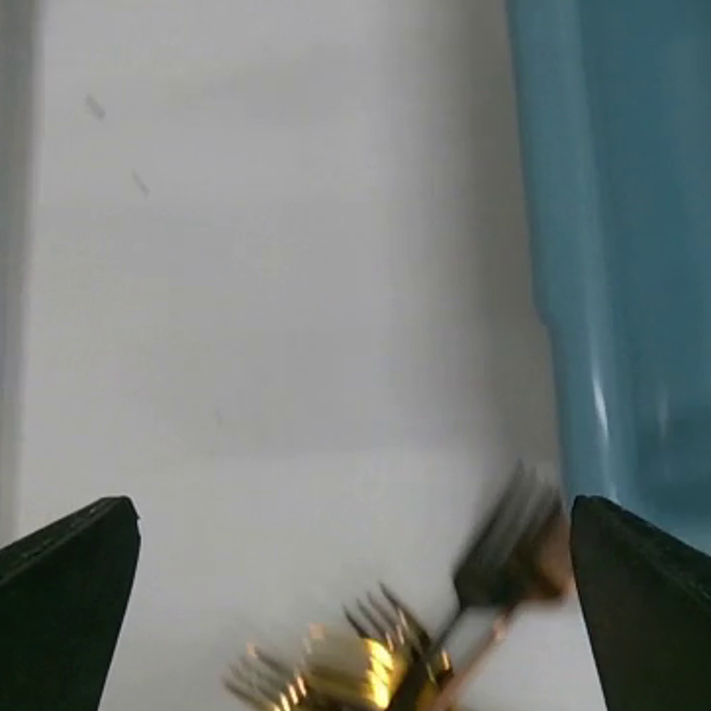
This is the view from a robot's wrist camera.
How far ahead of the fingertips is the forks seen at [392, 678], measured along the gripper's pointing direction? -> 3.6 cm
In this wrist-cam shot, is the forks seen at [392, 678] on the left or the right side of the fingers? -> right
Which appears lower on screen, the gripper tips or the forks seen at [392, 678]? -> the forks seen at [392, 678]
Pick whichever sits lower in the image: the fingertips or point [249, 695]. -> point [249, 695]
